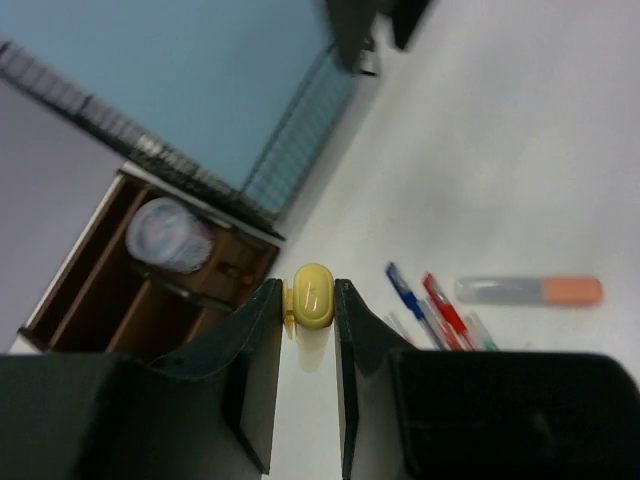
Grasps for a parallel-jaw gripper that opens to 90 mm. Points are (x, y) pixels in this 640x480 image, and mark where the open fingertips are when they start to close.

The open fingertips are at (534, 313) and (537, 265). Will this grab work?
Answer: No

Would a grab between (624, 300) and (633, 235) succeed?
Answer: No

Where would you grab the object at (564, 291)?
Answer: [[568, 317], [569, 268]]

